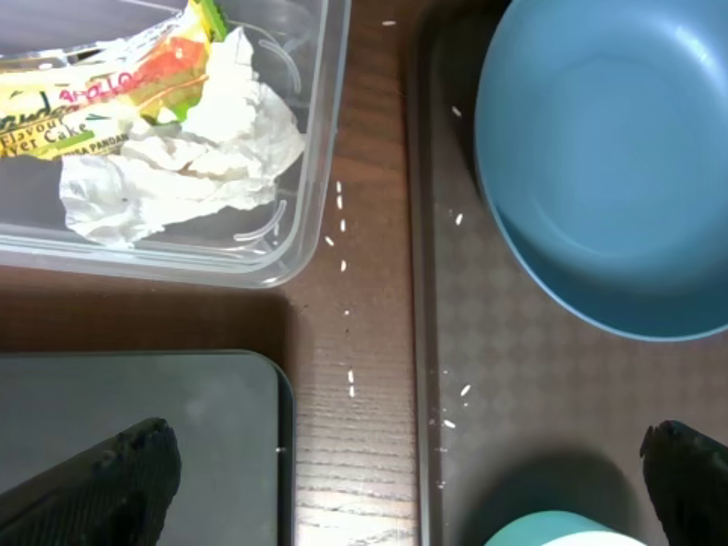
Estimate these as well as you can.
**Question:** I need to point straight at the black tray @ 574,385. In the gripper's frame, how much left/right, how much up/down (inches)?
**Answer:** 3.8 inches right, 4.4 inches down.

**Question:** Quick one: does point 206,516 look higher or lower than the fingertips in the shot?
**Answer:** Lower.

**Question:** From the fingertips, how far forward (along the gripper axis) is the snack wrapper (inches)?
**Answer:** 5.6 inches.

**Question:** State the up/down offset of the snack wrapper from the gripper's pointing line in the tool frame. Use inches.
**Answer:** 1.8 inches up.

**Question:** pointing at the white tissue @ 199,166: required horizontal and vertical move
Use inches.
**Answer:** 3.5 inches left, 0.9 inches up.

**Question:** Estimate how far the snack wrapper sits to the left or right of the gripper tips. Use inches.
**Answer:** 6.0 inches left.

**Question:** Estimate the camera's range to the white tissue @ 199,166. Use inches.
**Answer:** 8.1 inches.

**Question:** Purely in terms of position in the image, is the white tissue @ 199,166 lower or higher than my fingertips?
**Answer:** Higher.

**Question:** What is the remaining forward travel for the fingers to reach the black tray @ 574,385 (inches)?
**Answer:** 6.2 inches.

